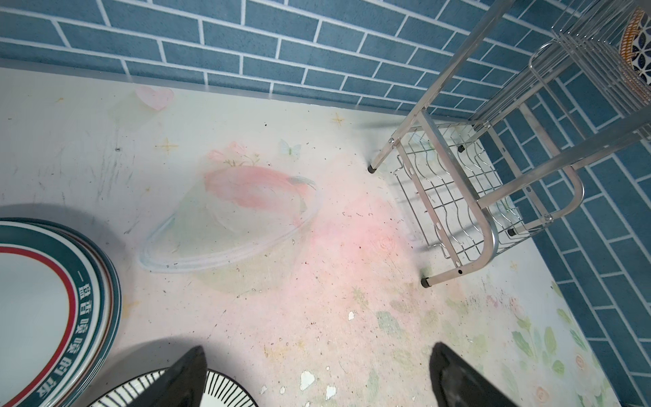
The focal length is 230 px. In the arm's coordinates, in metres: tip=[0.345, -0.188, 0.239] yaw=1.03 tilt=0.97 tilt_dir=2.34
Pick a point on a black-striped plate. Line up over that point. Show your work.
Black-striped plate: pixel (224, 393)
Spot straight below the gripper: (256, 341)
Offset right in the picture ≈ -0.029 m
Offset up in the picture ≈ -0.045 m
Picture right, in the arm's axes = (cos(yaw), sin(yaw)) = (cos(1.03), sin(1.03)) = (0.515, 0.857)
Picture up, in the arm's axes = (-sin(yaw), cos(yaw)) = (-0.857, 0.515)
Move = offset right × picture right + offset up × picture up = -0.029 × (0.515, 0.857) + (-0.045) × (-0.857, 0.515) = (0.024, -0.048) m
New position = tip + move = (0.345, -0.188) + (0.024, -0.048) = (0.369, -0.236) m
Distance to move = √(0.024² + (-0.048)²) = 0.054 m
Lined up before the move (within 0.02 m)? 0.054 ≥ 0.02, so no
